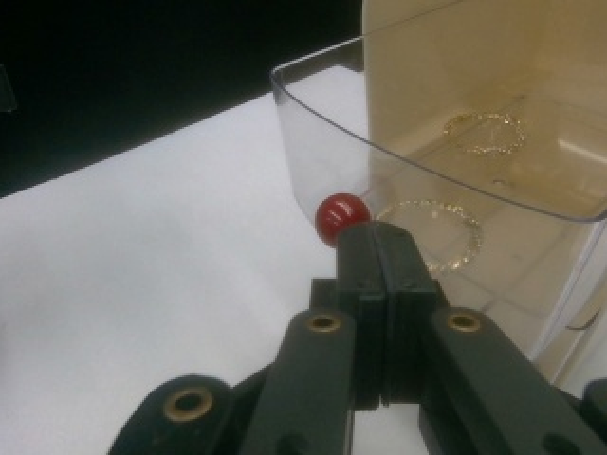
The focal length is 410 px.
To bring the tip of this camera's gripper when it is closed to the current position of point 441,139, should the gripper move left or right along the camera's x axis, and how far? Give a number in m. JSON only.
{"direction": "right", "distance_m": 0.064}

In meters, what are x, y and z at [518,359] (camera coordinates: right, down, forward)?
(0.032, 0.020, 0.059)

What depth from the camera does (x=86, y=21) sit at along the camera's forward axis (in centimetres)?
58.5

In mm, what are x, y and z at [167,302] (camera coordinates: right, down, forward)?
(-94, 52, 294)

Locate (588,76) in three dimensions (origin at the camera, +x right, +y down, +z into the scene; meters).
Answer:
(0.179, -0.095, 0.245)

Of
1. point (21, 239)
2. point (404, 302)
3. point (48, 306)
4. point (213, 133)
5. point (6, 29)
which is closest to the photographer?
point (404, 302)

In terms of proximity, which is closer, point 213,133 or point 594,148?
point 594,148

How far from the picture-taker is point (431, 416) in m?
0.069

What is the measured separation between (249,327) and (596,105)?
0.264 m

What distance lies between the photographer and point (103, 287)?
314 millimetres

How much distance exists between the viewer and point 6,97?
23.3 cm

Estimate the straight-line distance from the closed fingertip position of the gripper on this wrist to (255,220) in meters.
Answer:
0.243

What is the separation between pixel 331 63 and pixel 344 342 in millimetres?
138

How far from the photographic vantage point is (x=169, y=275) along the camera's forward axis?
0.313 meters

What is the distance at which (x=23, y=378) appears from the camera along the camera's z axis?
0.870ft

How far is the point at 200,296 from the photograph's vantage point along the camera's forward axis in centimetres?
29.4

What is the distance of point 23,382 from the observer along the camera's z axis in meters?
0.263

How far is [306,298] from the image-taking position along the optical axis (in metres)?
0.280

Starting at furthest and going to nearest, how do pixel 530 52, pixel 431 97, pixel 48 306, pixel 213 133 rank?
pixel 213 133, pixel 48 306, pixel 530 52, pixel 431 97

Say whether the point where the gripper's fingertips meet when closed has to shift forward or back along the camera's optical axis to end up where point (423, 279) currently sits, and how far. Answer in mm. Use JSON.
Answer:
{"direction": "back", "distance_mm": 31}

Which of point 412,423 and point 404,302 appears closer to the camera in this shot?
point 404,302

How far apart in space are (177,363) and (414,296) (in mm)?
217

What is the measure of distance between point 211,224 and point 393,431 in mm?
216

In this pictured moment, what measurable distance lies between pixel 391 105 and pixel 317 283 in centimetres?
13.6

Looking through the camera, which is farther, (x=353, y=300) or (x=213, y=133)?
(x=213, y=133)

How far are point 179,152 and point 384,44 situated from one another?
0.312 meters

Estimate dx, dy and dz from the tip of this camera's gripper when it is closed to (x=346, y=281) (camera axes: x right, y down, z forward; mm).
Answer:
(-8, 4, -30)
